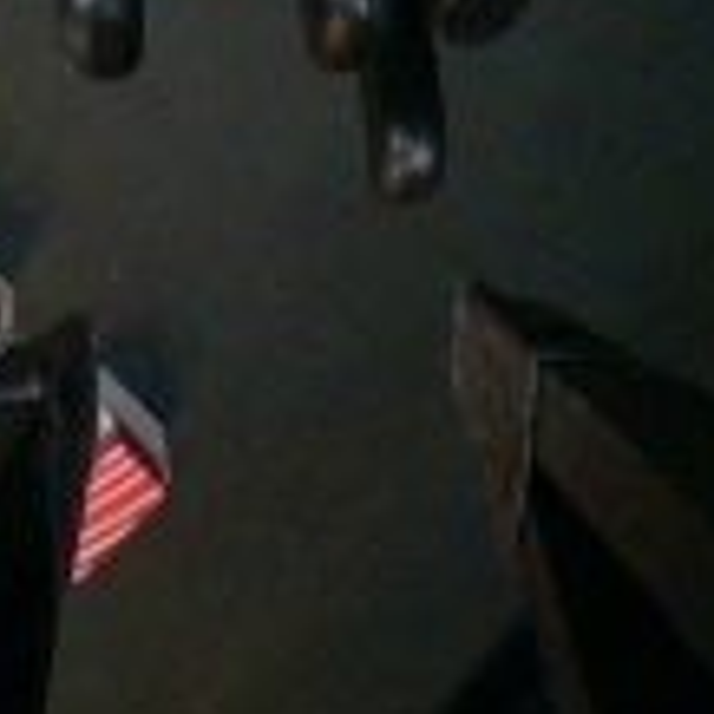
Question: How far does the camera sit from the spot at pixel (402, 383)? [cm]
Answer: Roughly 38.3 centimetres.

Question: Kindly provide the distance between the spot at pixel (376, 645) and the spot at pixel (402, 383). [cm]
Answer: ~10.3 centimetres

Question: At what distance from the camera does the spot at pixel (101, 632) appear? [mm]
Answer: The depth is 402 millimetres.

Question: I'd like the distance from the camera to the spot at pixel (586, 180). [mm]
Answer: About 363 millimetres from the camera.

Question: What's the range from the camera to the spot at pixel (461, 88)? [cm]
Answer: I'd estimate 33.4 centimetres.

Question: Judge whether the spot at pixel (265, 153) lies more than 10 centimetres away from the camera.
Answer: yes

